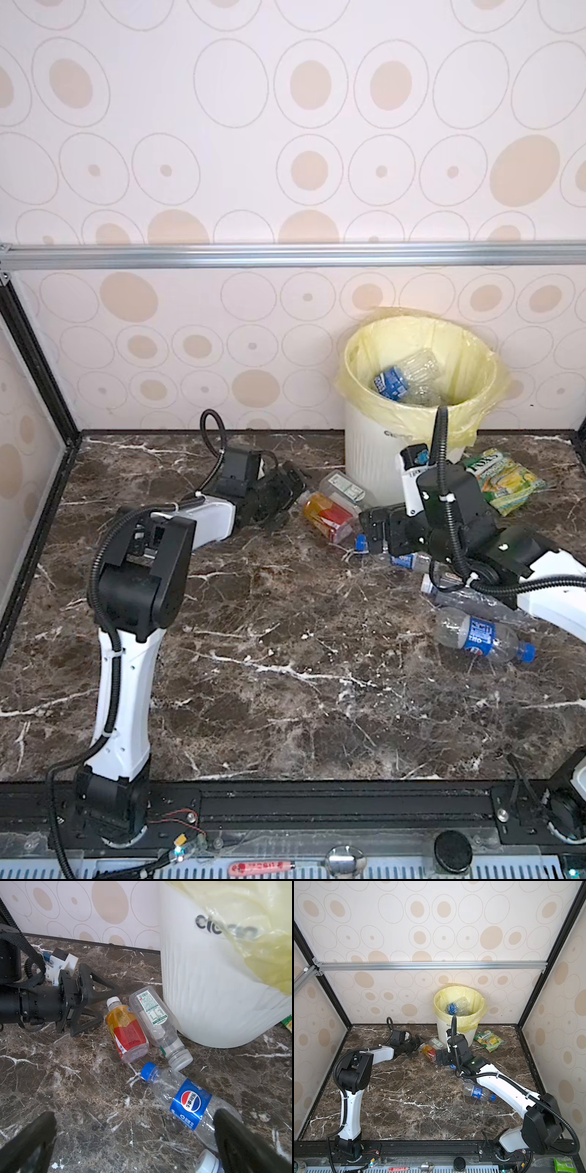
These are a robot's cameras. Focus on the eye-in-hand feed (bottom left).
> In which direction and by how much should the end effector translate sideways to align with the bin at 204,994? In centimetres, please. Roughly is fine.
9 centimetres right
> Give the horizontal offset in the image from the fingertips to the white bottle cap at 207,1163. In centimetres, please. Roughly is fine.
10 centimetres right
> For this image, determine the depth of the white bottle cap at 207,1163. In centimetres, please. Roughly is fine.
21 centimetres
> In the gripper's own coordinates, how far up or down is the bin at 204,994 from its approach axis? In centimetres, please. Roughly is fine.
3 centimetres up
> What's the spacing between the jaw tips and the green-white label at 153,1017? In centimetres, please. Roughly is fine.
22 centimetres
